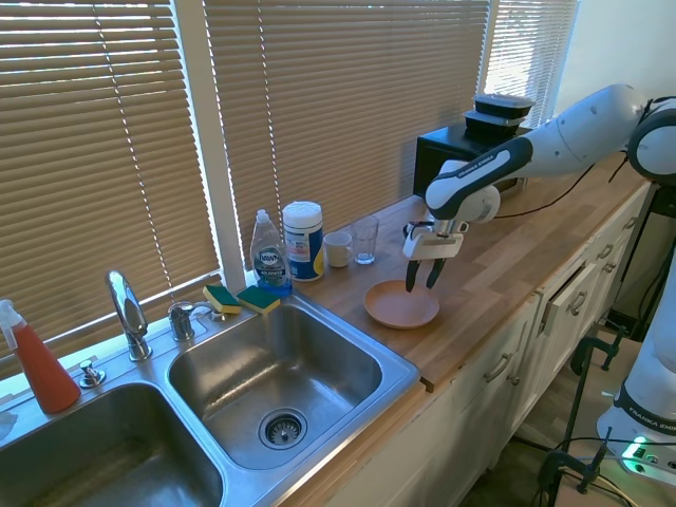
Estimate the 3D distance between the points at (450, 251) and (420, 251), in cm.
12.6
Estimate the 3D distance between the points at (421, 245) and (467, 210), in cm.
15.9
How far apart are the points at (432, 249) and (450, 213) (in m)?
0.185
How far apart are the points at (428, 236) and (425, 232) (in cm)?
1.7
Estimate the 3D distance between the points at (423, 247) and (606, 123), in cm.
46.4
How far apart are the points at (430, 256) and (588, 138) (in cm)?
45.4
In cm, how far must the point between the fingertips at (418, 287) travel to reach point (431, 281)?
4.4
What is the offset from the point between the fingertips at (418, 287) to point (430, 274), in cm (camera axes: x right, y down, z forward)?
3.5, -3.6, 1.9
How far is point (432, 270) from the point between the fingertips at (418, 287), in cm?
6.1
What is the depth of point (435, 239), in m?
1.061
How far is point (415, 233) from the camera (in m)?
1.015
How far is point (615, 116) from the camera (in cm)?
67.1
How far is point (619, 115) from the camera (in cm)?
66.8
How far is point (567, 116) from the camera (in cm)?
73.0
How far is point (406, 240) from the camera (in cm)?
103.2
